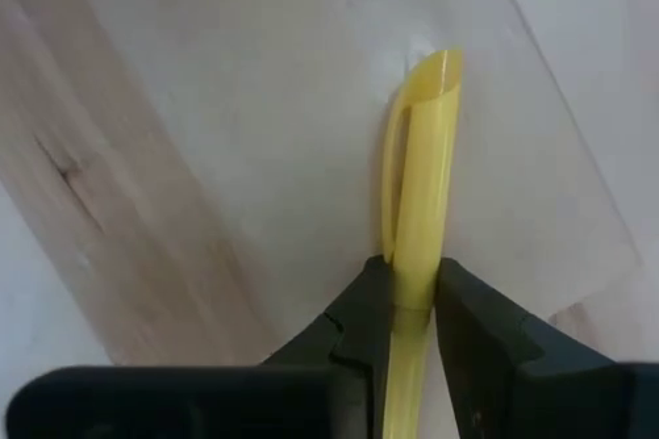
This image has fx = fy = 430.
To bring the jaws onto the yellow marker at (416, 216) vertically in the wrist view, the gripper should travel 2 cm up.
